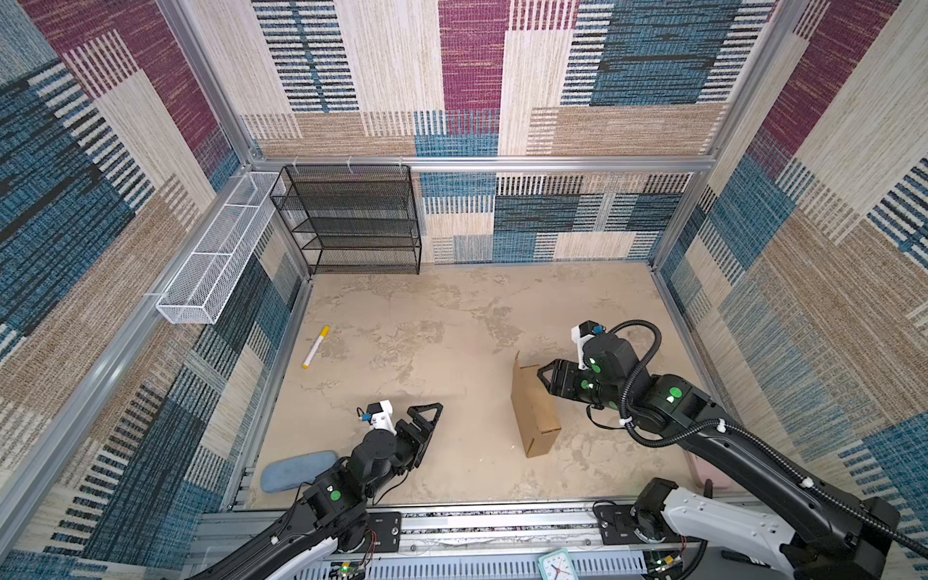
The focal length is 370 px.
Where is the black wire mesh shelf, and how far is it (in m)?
(347, 218), 1.126 m
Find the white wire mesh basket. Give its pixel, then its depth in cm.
(202, 288), 71.8 cm
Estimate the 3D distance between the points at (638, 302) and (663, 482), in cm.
60.7
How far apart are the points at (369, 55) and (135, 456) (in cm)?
87.8
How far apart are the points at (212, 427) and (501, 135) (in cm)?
96.3
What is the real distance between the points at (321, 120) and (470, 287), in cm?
61.3
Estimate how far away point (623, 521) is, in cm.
75.2
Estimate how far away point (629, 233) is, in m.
1.207
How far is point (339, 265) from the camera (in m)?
1.241
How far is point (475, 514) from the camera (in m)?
0.784
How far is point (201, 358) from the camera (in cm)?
77.9
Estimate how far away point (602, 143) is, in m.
0.965
